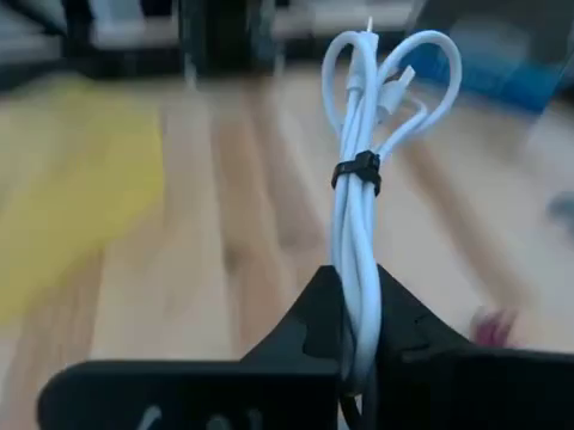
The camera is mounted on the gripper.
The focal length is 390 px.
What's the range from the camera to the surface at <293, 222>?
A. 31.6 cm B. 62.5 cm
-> A. 31.6 cm
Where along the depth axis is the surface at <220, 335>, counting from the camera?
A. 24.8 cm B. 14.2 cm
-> A. 24.8 cm
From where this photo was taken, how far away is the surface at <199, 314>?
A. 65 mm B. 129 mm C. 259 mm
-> C. 259 mm
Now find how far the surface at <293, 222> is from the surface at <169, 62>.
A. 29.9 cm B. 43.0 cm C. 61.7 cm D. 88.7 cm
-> A. 29.9 cm
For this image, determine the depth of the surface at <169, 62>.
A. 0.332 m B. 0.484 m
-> B. 0.484 m
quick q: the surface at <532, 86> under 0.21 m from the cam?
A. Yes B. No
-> B. No
